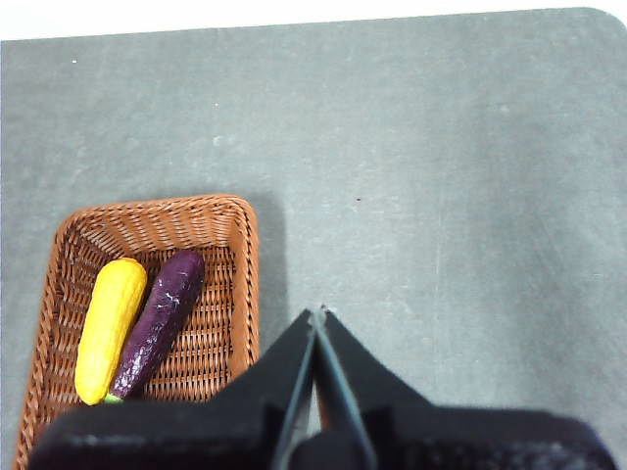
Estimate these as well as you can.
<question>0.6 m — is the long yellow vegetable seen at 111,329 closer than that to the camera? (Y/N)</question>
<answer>Y</answer>
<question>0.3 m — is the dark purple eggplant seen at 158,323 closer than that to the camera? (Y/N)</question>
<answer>N</answer>
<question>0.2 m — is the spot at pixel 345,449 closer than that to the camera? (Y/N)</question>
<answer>Y</answer>
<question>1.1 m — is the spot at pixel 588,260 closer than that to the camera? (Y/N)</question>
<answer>Y</answer>
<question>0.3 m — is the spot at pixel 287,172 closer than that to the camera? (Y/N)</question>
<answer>N</answer>
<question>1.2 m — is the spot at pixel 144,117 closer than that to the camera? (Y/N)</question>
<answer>Y</answer>
